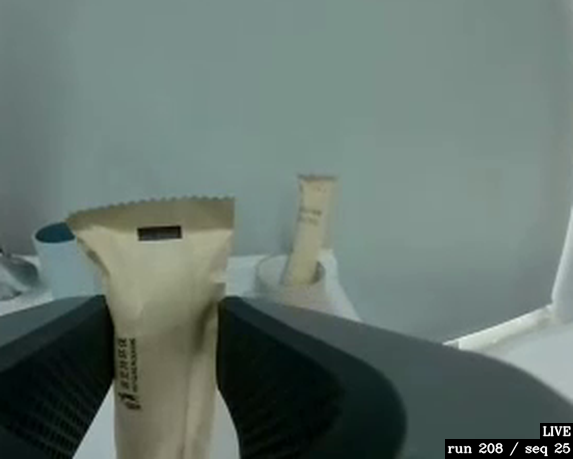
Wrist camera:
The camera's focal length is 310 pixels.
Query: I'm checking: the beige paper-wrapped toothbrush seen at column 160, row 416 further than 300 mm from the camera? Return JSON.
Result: {"answer": false}
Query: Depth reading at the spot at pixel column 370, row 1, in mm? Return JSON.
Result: {"answer_mm": 461}
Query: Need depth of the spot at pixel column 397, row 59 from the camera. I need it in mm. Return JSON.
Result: {"answer_mm": 511}
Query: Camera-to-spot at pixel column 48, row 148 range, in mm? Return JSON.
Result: {"answer_mm": 458}
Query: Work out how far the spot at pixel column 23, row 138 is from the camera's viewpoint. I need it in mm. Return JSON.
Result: {"answer_mm": 439}
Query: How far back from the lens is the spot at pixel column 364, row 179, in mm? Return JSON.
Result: {"answer_mm": 587}
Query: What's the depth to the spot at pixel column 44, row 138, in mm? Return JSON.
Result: {"answer_mm": 448}
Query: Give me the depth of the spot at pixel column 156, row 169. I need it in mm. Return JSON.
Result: {"answer_mm": 513}
